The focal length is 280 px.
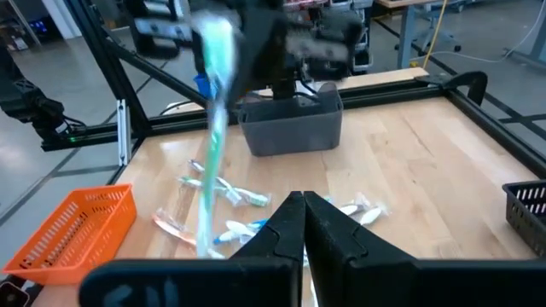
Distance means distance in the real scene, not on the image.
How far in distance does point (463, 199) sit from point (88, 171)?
2.494m

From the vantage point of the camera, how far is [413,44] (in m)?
3.018

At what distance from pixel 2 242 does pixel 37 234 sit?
1895 mm

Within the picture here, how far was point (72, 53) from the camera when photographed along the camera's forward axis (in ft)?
16.008

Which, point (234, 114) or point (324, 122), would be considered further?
point (234, 114)

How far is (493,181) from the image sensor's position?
40.4 cm

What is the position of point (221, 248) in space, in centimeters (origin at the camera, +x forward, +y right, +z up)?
(38.6, -7.5, -13.2)

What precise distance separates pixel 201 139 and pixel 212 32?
472 millimetres

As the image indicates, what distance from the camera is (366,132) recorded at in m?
0.557

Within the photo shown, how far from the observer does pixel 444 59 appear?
9.310 feet

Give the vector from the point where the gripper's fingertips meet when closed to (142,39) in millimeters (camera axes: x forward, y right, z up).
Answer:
(121, -122, 116)

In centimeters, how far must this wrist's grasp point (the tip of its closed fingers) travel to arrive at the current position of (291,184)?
36.3

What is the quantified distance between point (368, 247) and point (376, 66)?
3.150m

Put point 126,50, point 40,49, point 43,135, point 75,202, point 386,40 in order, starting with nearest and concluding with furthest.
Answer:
point 75,202 → point 126,50 → point 43,135 → point 386,40 → point 40,49

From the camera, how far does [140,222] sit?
454mm

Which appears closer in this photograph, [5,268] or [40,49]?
[5,268]

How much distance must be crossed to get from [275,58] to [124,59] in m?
0.501

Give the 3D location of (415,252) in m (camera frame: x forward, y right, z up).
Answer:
(0.335, 0.174, -0.120)

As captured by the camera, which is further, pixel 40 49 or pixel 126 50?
pixel 40 49

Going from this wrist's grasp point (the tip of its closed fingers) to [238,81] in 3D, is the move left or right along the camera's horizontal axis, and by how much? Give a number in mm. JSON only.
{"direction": "left", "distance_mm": 34}

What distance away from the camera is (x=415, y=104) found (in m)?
0.612

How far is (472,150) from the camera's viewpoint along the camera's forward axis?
0.464 meters

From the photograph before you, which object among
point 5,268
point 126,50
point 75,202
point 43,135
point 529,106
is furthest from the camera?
point 529,106

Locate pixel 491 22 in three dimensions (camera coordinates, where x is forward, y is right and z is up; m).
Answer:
(3.439, 2.752, 1.675)

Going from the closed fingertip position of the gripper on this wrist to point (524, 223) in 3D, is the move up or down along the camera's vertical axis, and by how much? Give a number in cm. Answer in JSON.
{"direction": "down", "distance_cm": 5.9}

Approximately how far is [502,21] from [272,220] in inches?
184.62

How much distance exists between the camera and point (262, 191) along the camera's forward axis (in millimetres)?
468
